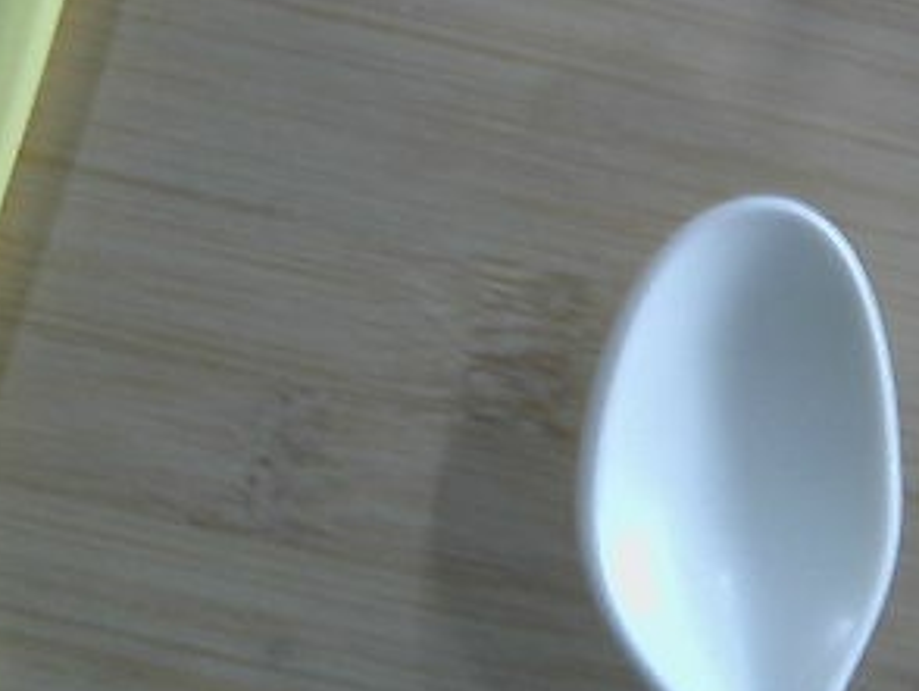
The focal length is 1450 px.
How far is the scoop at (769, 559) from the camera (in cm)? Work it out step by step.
Actual span ≈ 3.3 cm
Edges: (582, 559), (895, 559)
Apparent span = 895 − 582 = 313 px
Distance from the camera = focal length × actual span ÷ apparent span = 1450 × 3.3 ÷ 313 = 15.3 cm
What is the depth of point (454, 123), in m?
0.166
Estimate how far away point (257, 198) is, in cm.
16.6
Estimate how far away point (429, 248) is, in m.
0.167
